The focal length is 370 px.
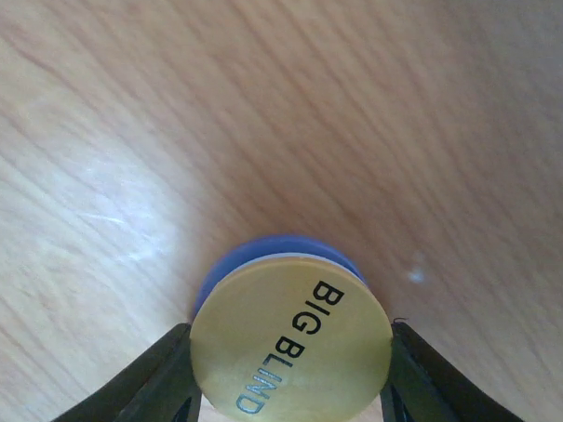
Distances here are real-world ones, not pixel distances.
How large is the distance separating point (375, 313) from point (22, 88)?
3.58 inches

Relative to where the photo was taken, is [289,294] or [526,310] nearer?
[289,294]

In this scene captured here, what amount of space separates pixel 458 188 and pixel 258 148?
1.93 inches

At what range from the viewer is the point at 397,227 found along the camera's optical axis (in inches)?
3.55

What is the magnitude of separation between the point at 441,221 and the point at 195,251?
6.2 centimetres

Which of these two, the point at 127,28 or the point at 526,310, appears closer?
the point at 127,28

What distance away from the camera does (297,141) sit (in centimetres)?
8.3

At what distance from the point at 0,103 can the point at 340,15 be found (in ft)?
0.25

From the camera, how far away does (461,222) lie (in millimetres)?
90

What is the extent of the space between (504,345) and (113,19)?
128mm

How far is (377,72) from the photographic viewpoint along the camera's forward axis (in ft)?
0.26

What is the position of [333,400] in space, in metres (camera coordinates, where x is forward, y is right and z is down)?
(0.083, 0.012, 0.043)

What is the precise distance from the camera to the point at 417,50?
78 mm

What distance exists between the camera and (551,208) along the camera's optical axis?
0.293ft

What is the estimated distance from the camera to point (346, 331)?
79mm

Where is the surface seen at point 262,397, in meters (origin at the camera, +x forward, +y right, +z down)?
(0.083, -0.004, 0.043)

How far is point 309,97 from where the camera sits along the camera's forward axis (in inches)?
3.16

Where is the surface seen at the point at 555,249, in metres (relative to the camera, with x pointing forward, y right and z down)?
(0.093, 0.071, 0.010)

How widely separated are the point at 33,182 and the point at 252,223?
5.2 centimetres

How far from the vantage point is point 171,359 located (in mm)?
71
